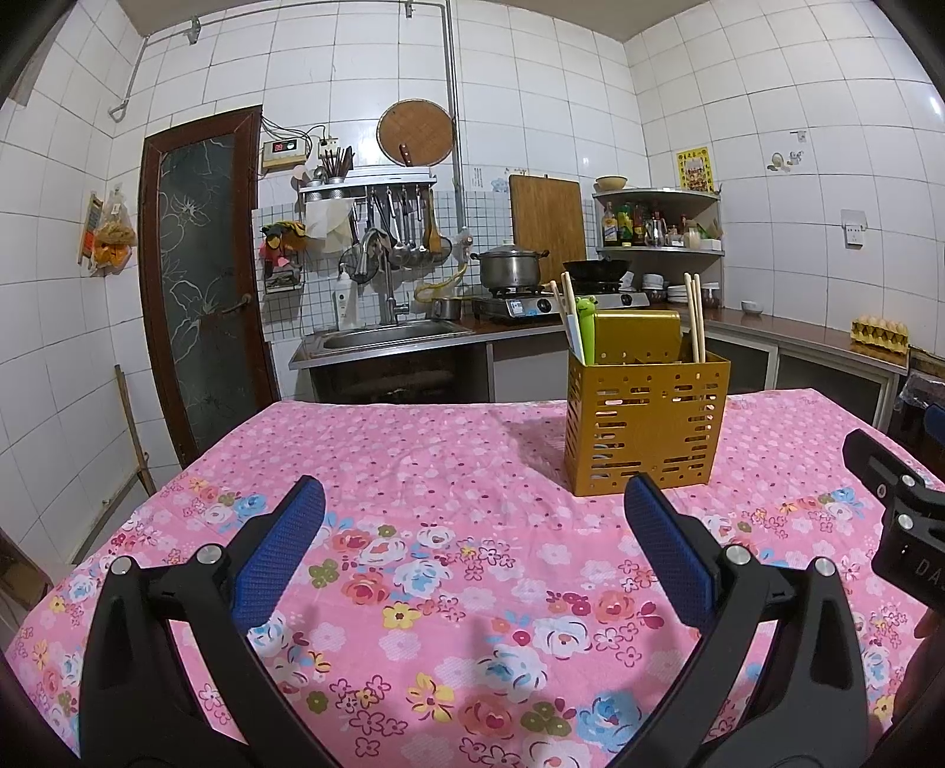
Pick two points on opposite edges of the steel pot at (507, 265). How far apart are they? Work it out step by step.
Physical size ≈ 16.9 cm
Edges: (509, 245), (512, 288)
Size in the image = √((512 − 509)² + (288 − 245)²) = 43 px
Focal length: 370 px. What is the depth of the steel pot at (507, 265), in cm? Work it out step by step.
Depth = focal length × physical size ÷ size in the image = 370 × 16.9 ÷ 43 = 145.4 cm
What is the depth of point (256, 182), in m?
1.227
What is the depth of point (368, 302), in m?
1.534
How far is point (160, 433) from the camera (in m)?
1.295
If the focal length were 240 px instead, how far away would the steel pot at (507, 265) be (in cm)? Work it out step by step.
Depth = focal length × physical size ÷ size in the image = 240 × 16.9 ÷ 43 = 94.3 cm
